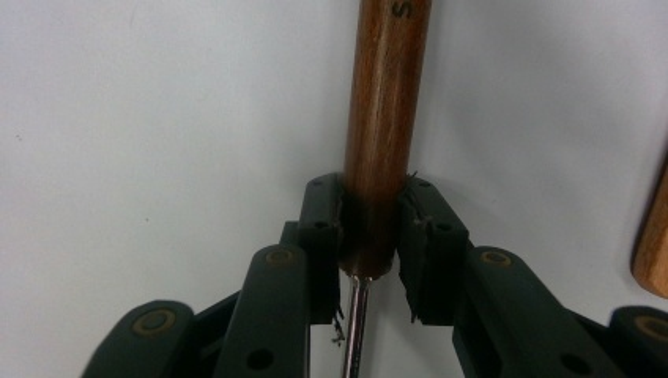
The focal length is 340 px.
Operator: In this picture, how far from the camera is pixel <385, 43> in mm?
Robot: 74
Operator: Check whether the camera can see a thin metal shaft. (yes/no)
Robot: yes
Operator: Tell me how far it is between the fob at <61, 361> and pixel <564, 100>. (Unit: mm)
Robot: fob not visible
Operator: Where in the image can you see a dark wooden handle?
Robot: <385, 118>
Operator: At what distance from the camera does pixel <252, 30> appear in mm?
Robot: 96
